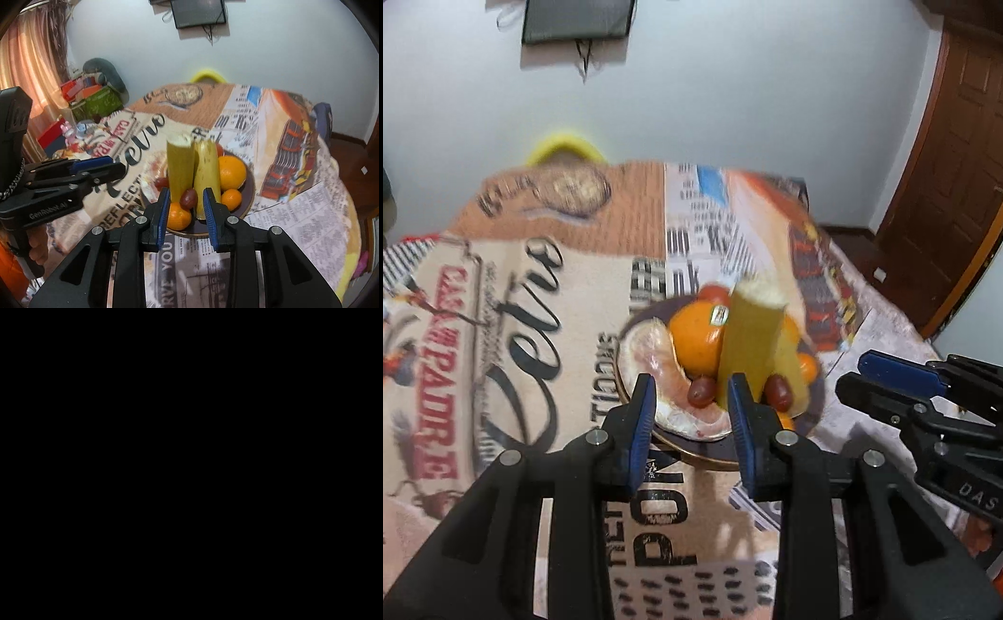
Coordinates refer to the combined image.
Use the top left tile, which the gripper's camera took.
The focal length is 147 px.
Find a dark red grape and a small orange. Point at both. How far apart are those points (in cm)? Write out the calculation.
Dark red grape: pixel (188, 198), depth: about 17.6 cm
Small orange: pixel (179, 219), depth: about 16.8 cm
Offset across the image: about 2.8 cm
Depth offset = 17.6 - 16.8 = 0.8 cm
Distance = sqrt(offset across the image^2 + depth offset^2) = sqrt(2.8^2 + 0.8^2) = 2.9 cm
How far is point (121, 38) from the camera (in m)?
0.986
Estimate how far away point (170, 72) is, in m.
1.171
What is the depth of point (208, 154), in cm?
19.0
